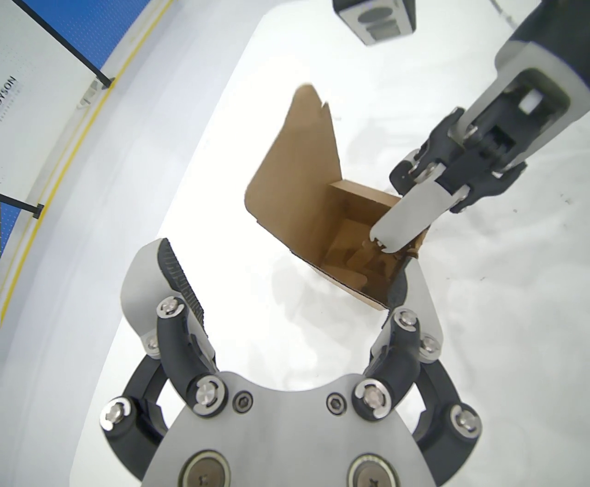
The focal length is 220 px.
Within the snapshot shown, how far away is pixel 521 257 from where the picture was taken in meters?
0.202

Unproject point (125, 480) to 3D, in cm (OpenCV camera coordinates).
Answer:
(-21.7, 30.9, 26.0)

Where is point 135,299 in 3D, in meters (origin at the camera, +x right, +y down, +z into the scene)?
(-0.055, 0.018, 0.078)

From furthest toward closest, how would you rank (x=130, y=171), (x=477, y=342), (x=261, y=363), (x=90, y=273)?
1. (x=130, y=171)
2. (x=90, y=273)
3. (x=261, y=363)
4. (x=477, y=342)

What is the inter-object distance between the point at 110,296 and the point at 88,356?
369mm

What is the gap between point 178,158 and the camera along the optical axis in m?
1.422

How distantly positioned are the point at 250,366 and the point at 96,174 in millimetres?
2147

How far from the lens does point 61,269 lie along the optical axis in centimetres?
148.9

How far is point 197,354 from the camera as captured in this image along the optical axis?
0.070 metres

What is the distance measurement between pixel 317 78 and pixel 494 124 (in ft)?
1.077

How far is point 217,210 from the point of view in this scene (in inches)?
13.10

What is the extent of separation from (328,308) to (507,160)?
194mm

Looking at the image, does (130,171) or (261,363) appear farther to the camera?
(130,171)

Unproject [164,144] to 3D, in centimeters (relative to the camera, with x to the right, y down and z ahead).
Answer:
(-85.9, -73.9, 150.5)

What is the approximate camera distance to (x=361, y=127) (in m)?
0.294

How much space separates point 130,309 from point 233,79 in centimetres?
47.4

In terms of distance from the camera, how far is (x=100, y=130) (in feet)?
5.971

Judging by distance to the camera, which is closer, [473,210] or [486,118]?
[486,118]

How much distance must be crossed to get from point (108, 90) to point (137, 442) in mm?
3037

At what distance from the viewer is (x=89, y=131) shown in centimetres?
188.2

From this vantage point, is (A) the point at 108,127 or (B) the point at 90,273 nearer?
(B) the point at 90,273

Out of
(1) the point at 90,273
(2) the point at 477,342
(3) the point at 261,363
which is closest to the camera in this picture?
(2) the point at 477,342

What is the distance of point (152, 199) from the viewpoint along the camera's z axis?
139.3 cm
